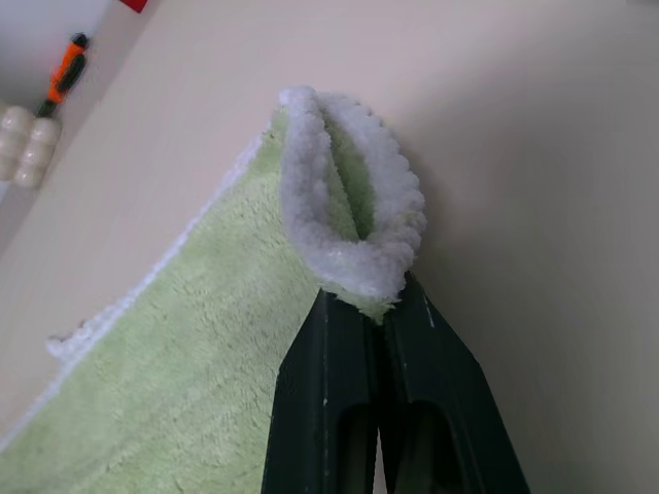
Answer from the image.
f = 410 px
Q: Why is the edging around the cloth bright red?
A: The edging isn't red; it's a whitish, fluffy trim.
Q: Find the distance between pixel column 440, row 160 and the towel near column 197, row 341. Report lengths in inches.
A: 3.7
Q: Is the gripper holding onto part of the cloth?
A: Yes, its jaws are pinching a corner of the cloth.
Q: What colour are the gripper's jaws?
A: Black or very dark.
